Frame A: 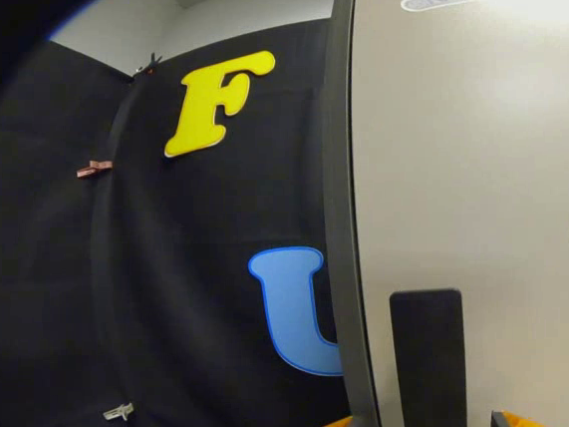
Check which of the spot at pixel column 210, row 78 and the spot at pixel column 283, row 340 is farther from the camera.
spot at pixel column 210, row 78

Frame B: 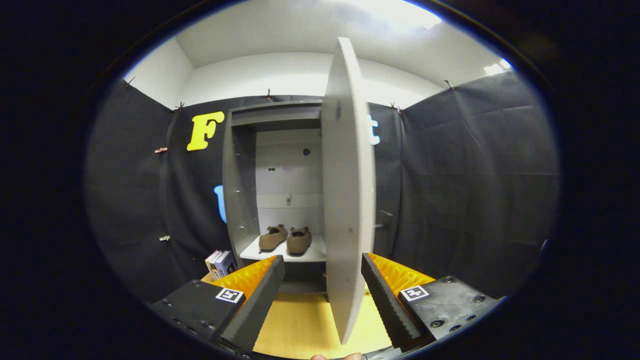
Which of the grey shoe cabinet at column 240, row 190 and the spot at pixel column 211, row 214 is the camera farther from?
spot at pixel column 211, row 214

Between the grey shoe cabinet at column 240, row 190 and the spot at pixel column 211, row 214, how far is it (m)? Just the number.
0.456

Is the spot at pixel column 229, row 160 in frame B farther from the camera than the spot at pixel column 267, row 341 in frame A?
No.

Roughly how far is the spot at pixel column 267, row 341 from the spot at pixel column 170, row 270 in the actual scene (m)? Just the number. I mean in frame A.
0.284

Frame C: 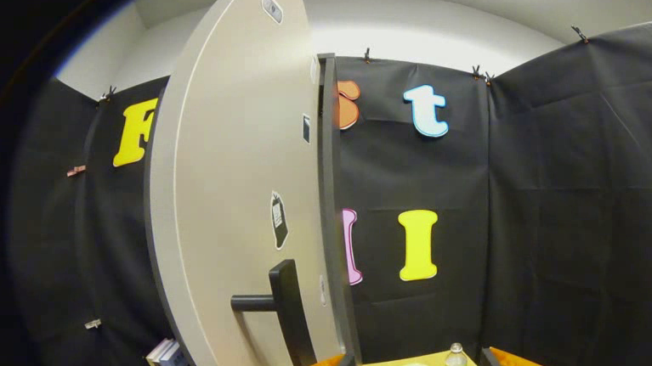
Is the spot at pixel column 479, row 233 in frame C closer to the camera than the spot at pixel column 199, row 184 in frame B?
No.

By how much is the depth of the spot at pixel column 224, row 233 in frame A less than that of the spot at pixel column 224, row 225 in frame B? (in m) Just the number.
0.165

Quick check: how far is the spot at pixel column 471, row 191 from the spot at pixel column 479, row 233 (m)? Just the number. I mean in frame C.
0.201

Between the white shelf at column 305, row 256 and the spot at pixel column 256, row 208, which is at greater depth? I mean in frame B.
spot at pixel column 256, row 208

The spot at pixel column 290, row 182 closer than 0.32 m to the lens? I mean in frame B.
No.

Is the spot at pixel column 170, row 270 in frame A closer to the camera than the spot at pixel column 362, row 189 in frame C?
Yes.

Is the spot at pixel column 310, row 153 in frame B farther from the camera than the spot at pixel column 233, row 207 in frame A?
Yes.

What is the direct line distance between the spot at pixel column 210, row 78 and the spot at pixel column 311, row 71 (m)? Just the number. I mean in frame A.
0.292

